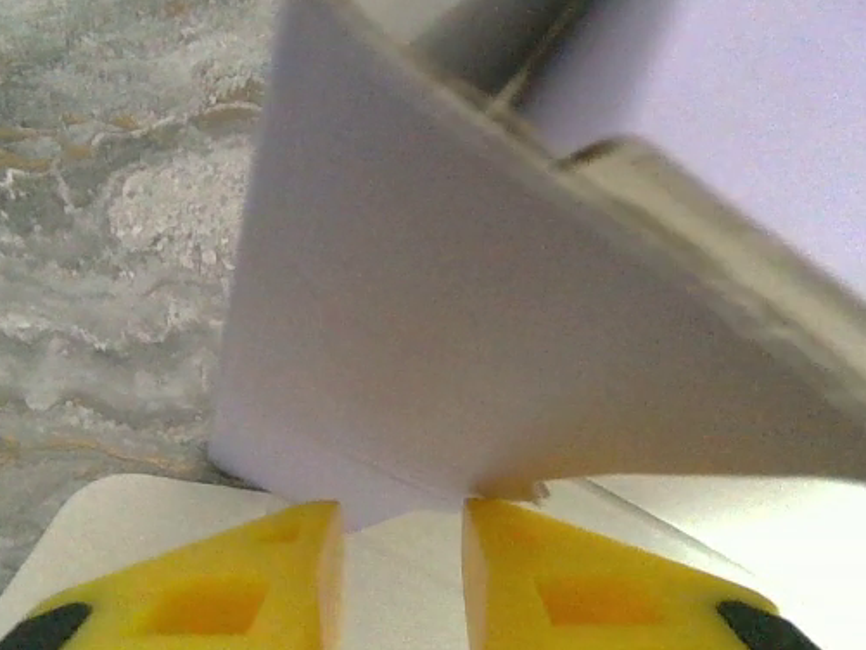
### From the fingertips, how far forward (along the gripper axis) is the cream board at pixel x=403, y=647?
Still 29 mm.

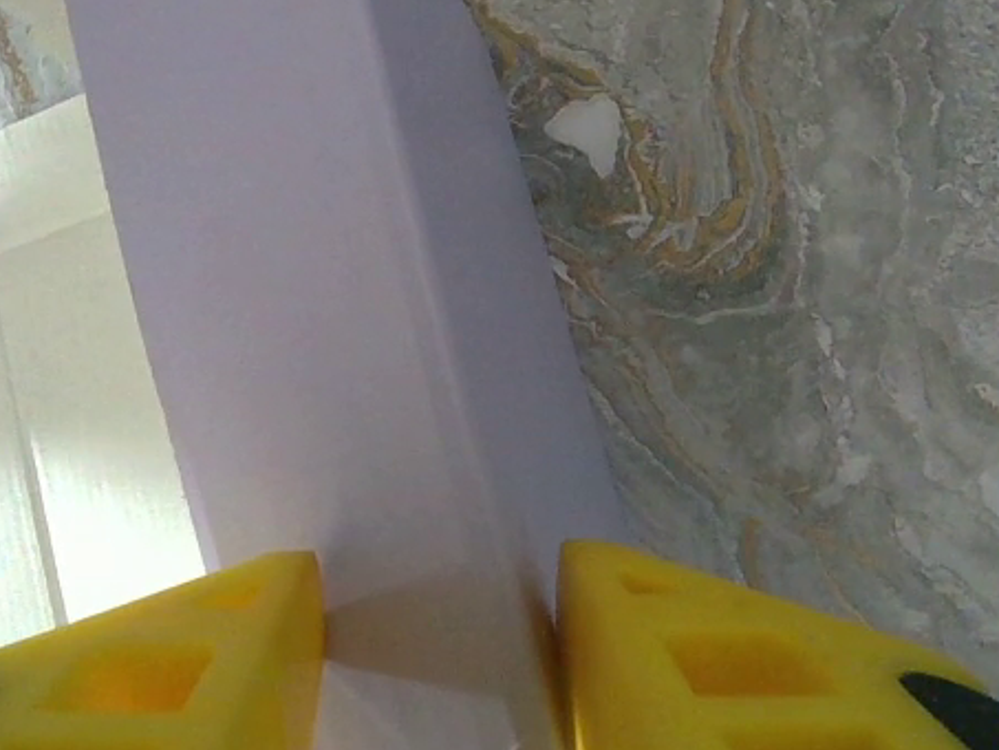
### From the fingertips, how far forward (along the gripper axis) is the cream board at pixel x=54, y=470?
Still 154 mm.

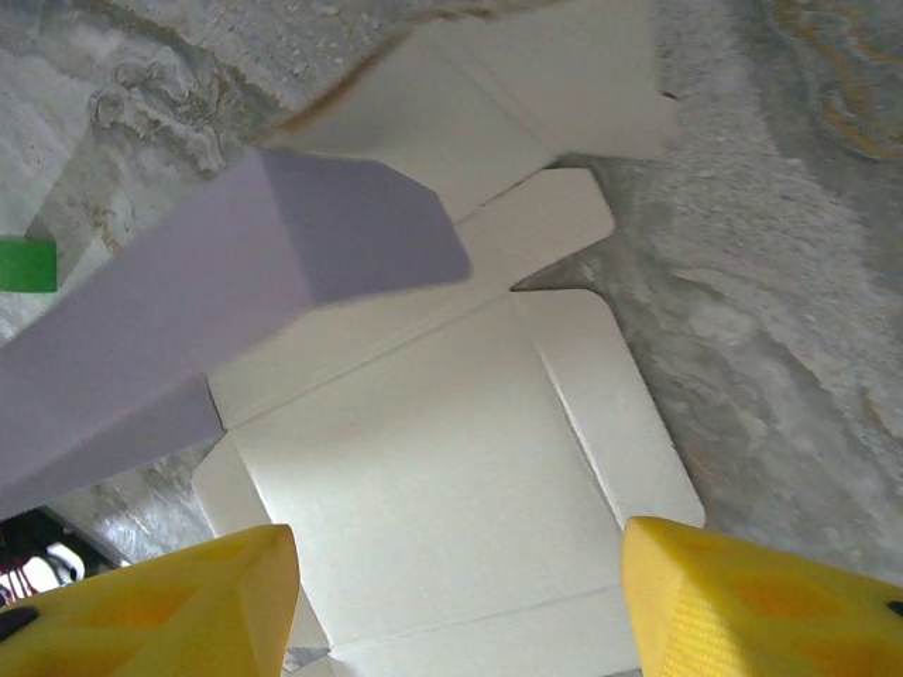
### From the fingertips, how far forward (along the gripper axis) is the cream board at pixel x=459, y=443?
Still 151 mm.

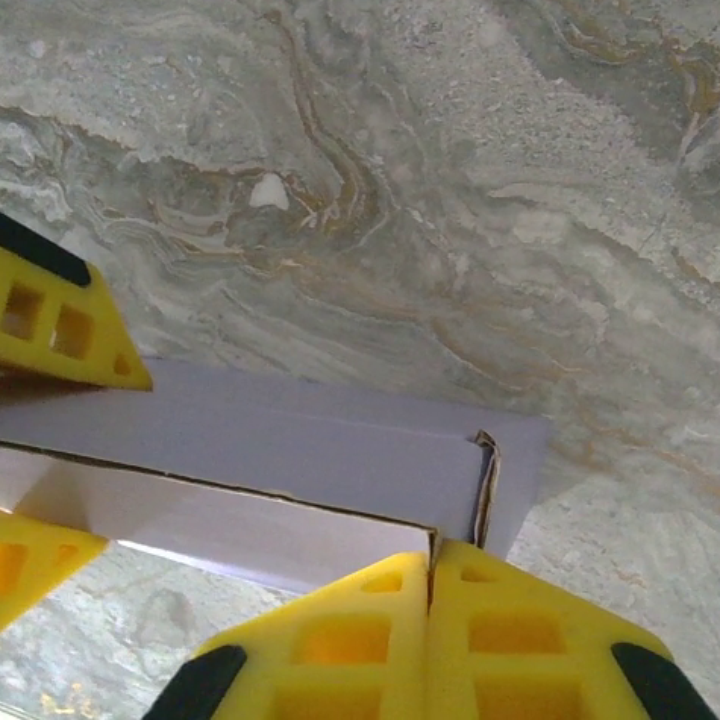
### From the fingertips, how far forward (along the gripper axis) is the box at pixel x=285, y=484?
Still 31 mm.

